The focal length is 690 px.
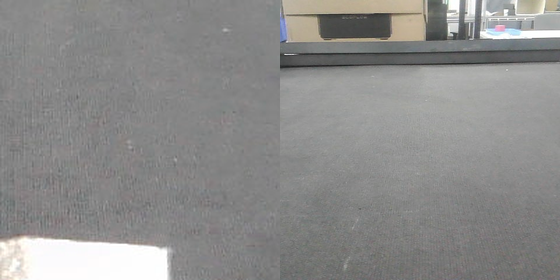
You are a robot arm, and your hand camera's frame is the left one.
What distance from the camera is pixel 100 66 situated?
623 millimetres

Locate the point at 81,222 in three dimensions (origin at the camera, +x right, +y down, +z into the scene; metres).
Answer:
(-0.039, 0.055, 0.462)

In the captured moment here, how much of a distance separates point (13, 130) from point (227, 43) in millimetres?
223

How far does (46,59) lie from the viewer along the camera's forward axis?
62.6 centimetres

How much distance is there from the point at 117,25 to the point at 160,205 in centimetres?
24.0

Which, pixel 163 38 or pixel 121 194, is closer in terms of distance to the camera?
pixel 121 194

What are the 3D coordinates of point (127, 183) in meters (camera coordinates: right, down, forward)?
(-0.009, 0.032, 0.505)

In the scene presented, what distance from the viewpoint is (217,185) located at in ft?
1.69

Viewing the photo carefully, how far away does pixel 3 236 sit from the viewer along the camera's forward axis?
447 millimetres

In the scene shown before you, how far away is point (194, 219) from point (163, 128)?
4.05 inches

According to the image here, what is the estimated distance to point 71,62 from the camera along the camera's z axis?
62.7cm

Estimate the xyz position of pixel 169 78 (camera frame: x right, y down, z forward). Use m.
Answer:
(0.024, -0.053, 0.612)

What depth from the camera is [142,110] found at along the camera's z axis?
57.7 cm

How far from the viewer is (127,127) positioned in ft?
1.84

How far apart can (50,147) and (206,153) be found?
0.12 metres

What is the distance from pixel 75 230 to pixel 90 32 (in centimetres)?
26.0

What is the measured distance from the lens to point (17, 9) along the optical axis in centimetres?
68.7

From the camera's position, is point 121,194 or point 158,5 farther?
point 158,5

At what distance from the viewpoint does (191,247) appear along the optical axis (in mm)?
460

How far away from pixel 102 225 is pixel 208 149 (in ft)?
0.40
